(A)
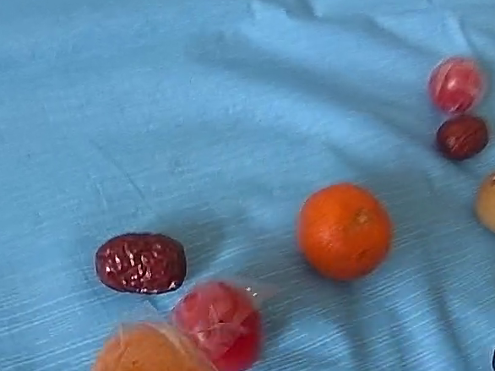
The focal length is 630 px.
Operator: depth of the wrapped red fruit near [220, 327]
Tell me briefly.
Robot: Close to 8.2 in.
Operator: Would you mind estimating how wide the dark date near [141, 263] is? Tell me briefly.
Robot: Looks like 0.9 in.
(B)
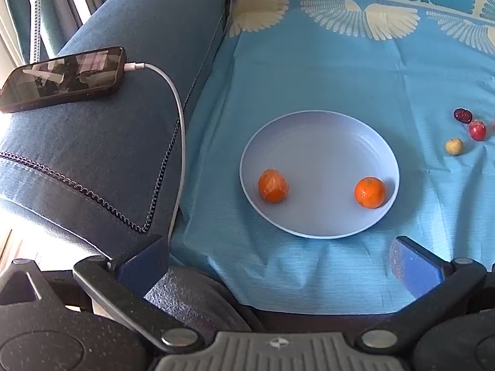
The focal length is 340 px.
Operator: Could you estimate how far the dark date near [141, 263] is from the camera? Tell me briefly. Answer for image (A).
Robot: Depth: 8.7 in.
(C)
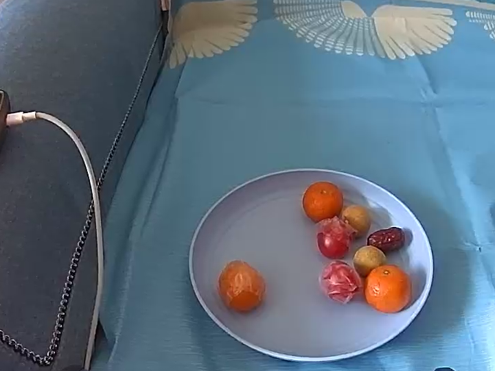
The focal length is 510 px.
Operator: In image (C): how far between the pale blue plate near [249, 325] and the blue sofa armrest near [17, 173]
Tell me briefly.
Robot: Around 8.3 in, point to point.
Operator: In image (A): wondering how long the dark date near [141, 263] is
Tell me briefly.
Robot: Around 1.3 in, longest side.
